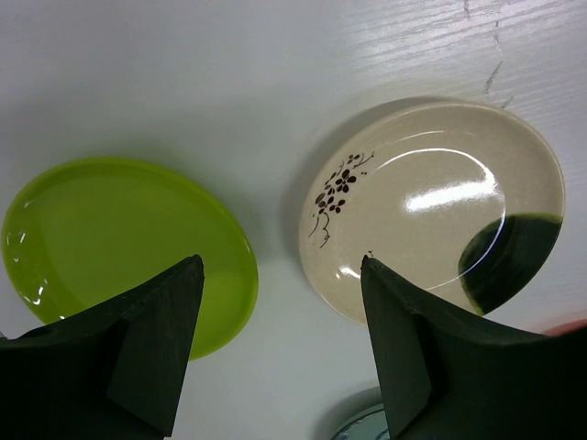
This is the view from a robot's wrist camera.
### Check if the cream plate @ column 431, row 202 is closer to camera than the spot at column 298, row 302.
Yes.

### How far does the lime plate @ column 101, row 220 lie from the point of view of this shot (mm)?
Depth: 211mm.

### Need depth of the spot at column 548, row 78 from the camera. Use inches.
7.2in.

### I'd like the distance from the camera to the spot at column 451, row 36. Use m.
0.173m from the camera.

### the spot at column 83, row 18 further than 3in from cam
Yes.

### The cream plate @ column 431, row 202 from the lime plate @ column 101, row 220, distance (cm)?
~19.5cm

